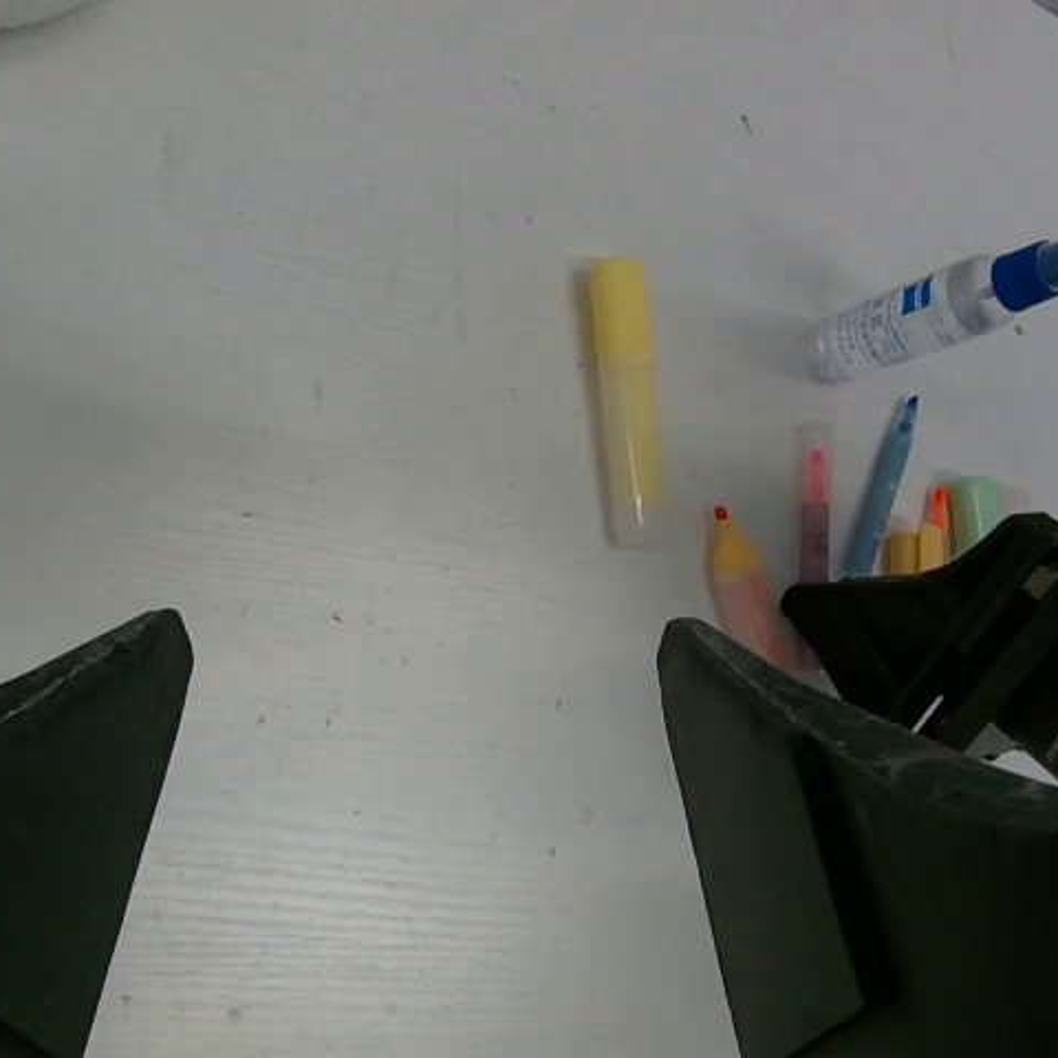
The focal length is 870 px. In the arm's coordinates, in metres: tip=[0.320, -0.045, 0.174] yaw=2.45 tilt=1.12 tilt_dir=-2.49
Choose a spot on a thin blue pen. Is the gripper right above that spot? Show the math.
Thin blue pen: at (871, 527)
Where the gripper would land: (237, 663)
Gap right in the picture ≈ 0.287 m
Gap up in the picture ≈ 0.067 m
Picture right, in the arm's axes = (cos(yaw), sin(yaw)) = (cos(2.45), sin(2.45)) = (-0.770, 0.638)
Picture up, in the arm's axes = (-sin(yaw), cos(yaw)) = (-0.638, -0.770)
Move = gap right × picture right + gap up × picture up = 0.287 × (-0.770, 0.638) + 0.067 × (-0.638, -0.770) = (-0.264, 0.132) m
Target = tip + move = (0.320, -0.045) + (-0.264, 0.132) = (0.056, 0.087) m
Length of the move = √((-0.264)² + 0.132²) = 0.295 m
Lined up (within 0.02 m)? 0.295 ≥ 0.02, so no
